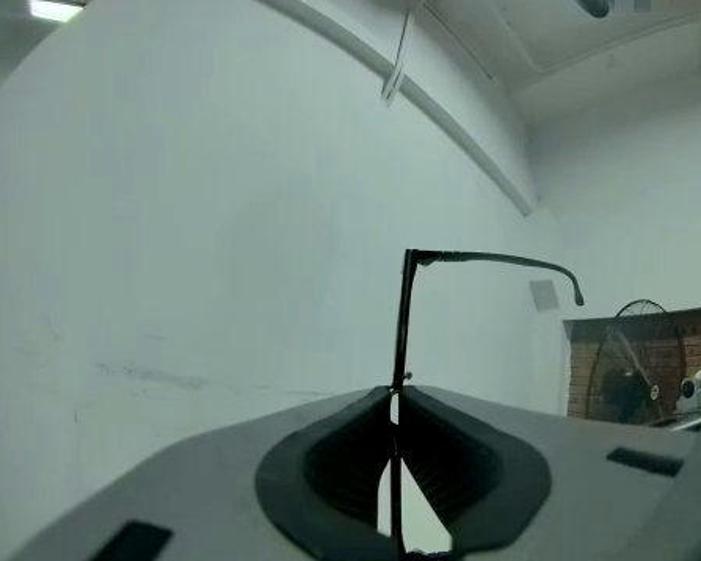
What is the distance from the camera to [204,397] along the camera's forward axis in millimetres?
393

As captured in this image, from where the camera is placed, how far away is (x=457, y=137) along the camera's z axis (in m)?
0.948

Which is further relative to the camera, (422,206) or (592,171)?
(592,171)

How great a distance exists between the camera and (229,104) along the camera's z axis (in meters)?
0.459

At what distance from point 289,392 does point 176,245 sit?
1.185ft

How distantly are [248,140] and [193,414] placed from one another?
571 mm

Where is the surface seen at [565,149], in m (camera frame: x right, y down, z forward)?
(1.719, -1.089, 1.297)

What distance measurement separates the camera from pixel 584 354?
107.7cm

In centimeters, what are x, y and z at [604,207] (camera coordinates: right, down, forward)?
(169.3, -49.5, 101.3)

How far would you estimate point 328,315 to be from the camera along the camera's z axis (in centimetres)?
54.1

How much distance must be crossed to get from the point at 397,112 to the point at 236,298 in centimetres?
82.8

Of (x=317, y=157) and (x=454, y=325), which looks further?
(x=454, y=325)

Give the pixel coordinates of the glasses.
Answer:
(402, 320)

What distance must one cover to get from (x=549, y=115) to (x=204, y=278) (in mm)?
2698

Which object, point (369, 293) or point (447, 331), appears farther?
point (447, 331)

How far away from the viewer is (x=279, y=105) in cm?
52.5

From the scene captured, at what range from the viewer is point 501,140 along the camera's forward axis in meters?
1.175

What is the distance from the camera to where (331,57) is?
0.625 metres
